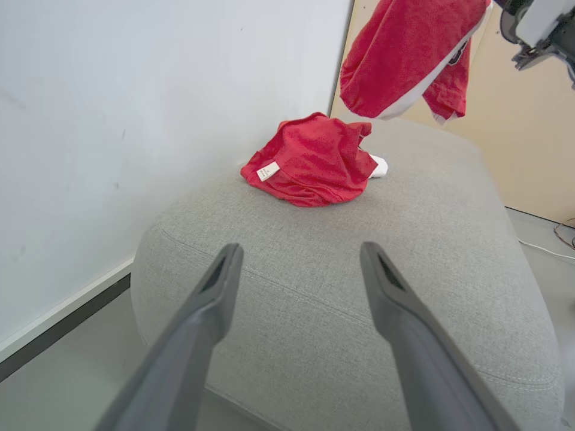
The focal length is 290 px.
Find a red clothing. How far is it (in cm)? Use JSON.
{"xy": [327, 166], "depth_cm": 39.4}
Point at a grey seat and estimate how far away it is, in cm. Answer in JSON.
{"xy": [303, 366], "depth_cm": 31.9}
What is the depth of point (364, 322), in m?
0.304
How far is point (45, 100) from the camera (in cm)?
40.8
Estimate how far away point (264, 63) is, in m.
0.872
